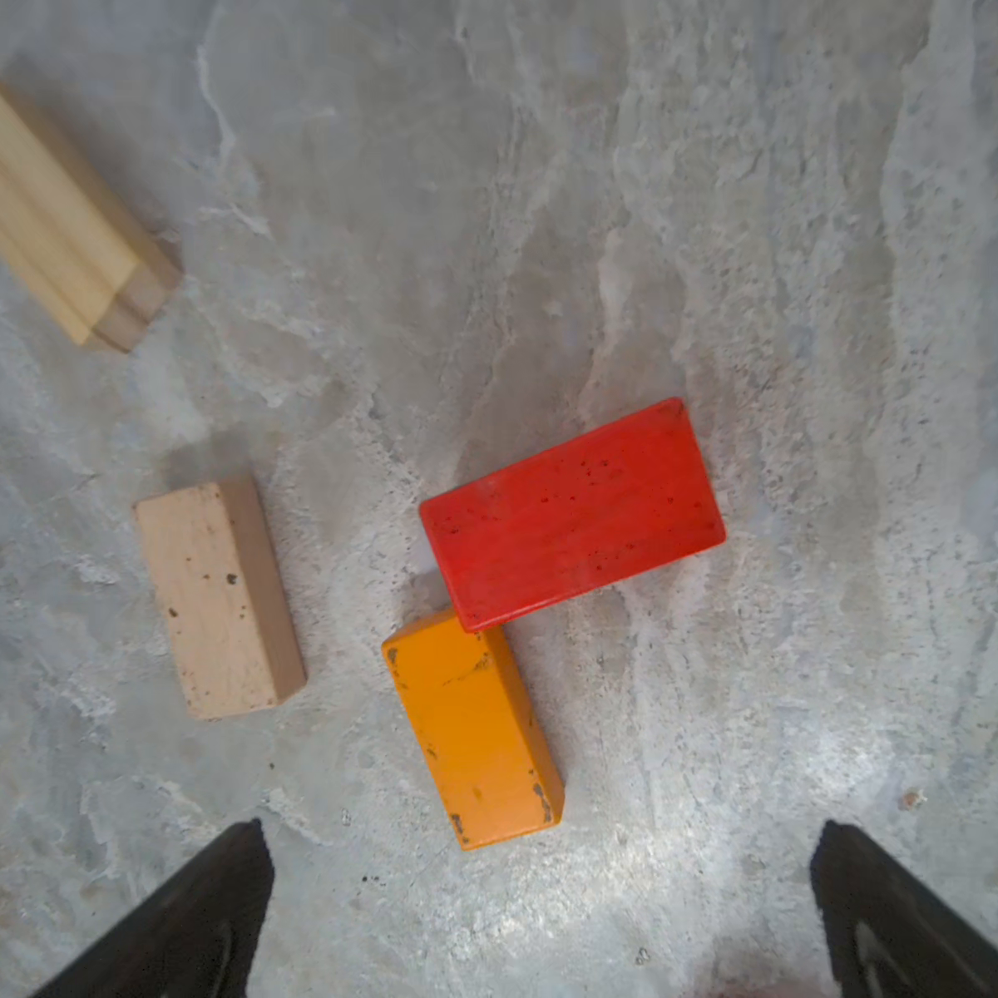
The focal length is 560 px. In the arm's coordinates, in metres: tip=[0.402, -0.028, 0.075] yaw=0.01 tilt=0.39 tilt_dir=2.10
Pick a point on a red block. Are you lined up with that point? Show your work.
Red block: pixel (573, 514)
Going straight down, the gripper lands at: (578, 702)
Gap right in the picture ≈ 0.003 m
Gap up in the picture ≈ 0.052 m
Picture right, in the arm's axes = (cos(yaw), sin(yaw)) = (cos(0.01), sin(0.01)) = (1.000, 0.010)
Picture up, in the arm's axes = (-sin(yaw), cos(yaw)) = (-0.010, 1.000)
Move = gap right × picture right + gap up × picture up = 0.003 × (1.000, 0.010) + 0.052 × (-0.010, 1.000) = (0.002, 0.052) m
Goal = tip + move = (0.402, -0.028) + (0.002, 0.052) = (0.404, 0.024) m
Length of the move = √(0.002² + 0.052²) = 0.052 m
Lined up (within 0.02 m)? 0.052 ≥ 0.02, so no
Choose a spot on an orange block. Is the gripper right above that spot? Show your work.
Orange block: pixel (472, 729)
Going straight down, the gripper lands at: (578, 702)
Gap right in the picture ≈ -0.026 m
Gap up in the picture ≈ -0.002 m
Picture right, in the arm's axes = (cos(yaw), sin(yaw)) = (cos(0.01), sin(0.01)) = (1.000, 0.010)
Picture up, in the arm's axes = (-sin(yaw), cos(yaw)) = (-0.010, 1.000)
Move = gap right × picture right + gap up × picture up = -0.026 × (1.000, 0.010) + (-0.002) × (-0.010, 1.000) = (-0.026, -0.002) m
Goal = tip + move = (0.402, -0.028) + (-0.026, -0.002) = (0.376, -0.030) m
Length of the move = √((-0.026)² + (-0.002)²) = 0.026 m
Lined up (within 0.02 m)? 0.026 ≥ 0.02, so no
